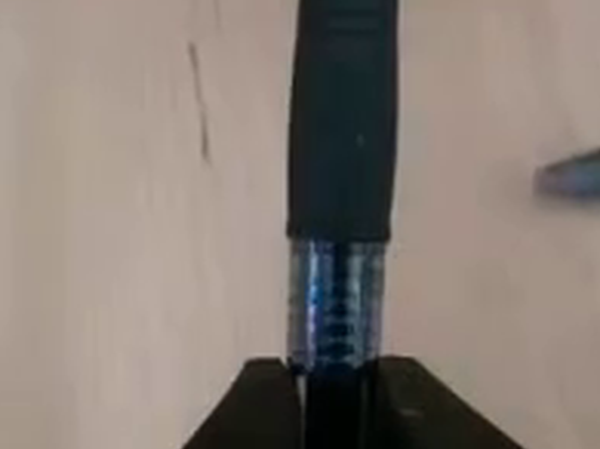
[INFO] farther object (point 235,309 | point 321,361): Point 235,309
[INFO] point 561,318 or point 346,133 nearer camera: Point 346,133
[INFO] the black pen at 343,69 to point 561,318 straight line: 0.093 metres
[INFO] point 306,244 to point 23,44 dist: 0.113 metres
